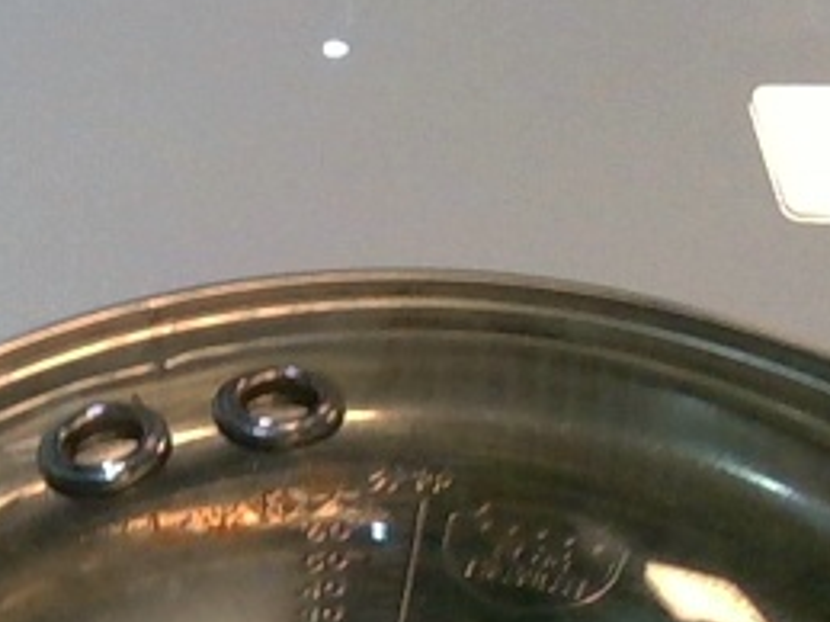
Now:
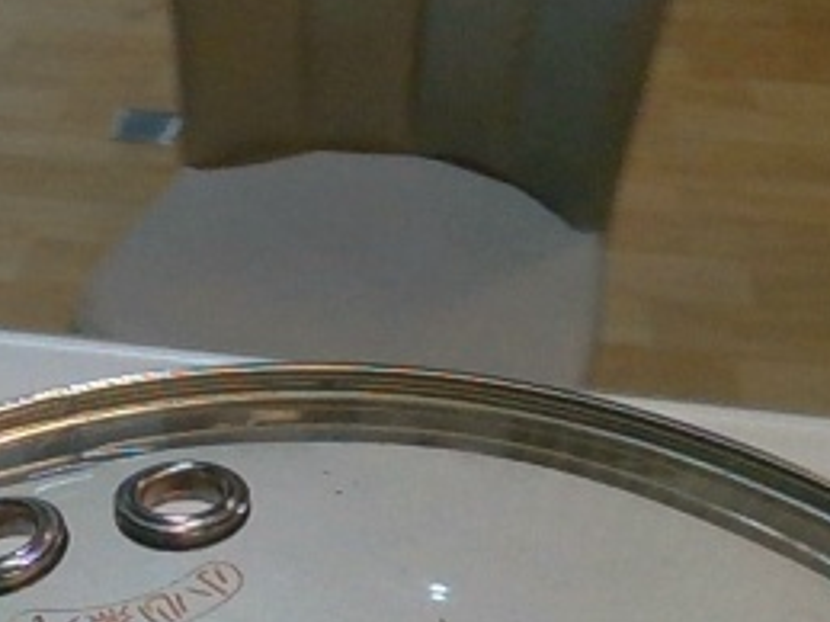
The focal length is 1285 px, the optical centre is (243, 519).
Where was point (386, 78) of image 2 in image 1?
out of view
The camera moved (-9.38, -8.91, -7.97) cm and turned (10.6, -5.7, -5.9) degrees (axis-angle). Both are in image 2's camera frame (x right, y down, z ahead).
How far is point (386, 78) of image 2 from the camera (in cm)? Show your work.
Match in image 1: out of view, so can't triangulate
Estimated depth ≈ 132.2 cm
